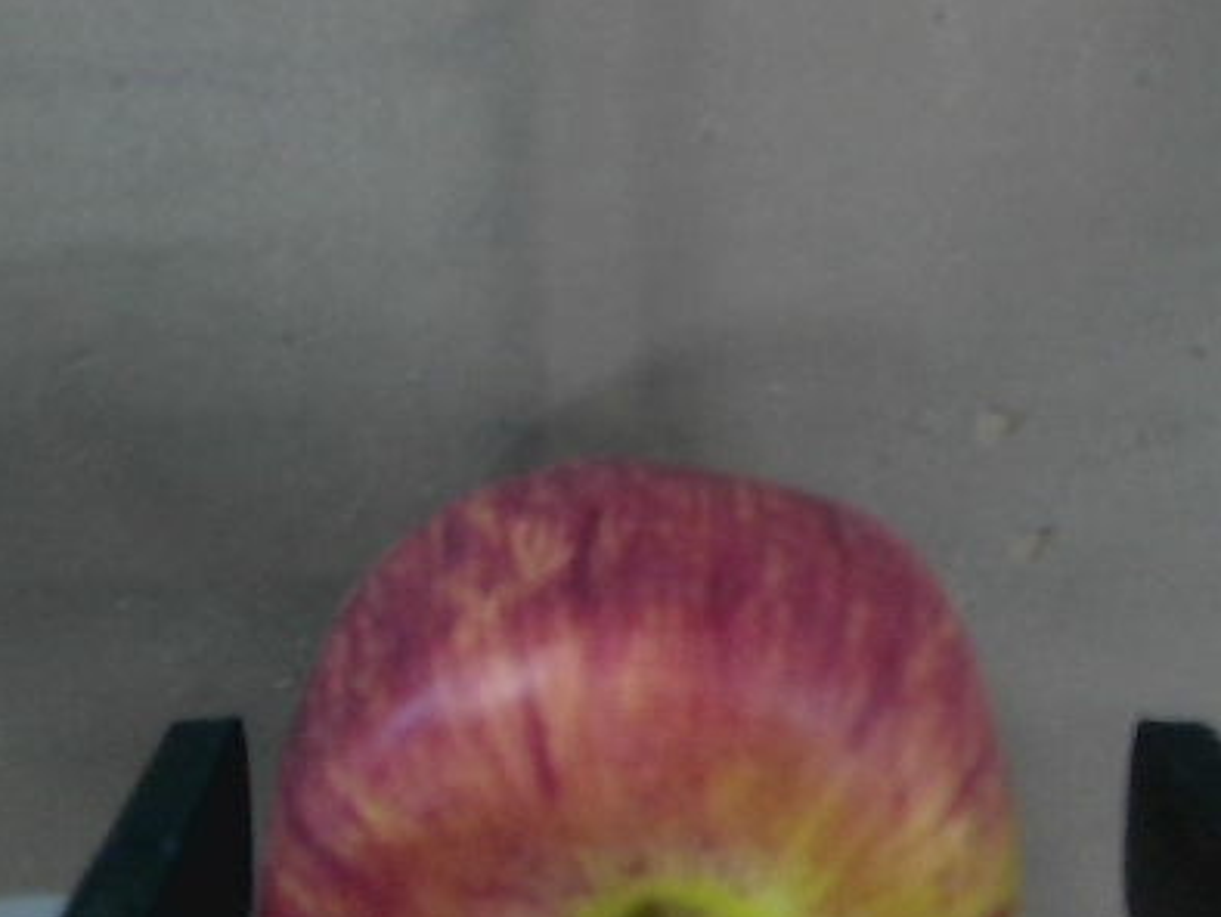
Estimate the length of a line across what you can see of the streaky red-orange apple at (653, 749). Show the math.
Physical size: about 5.8 cm
Edge pixels: (289, 749), (999, 749)
Size in the image = 999 - 289 = 710 px
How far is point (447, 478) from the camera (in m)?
0.158
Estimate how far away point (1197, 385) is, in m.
0.156
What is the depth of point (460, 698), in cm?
10.8
